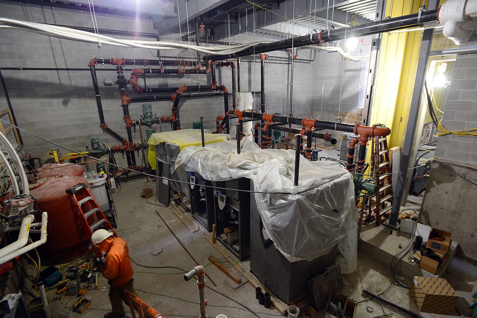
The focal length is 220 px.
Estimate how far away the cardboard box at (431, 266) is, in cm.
268.2
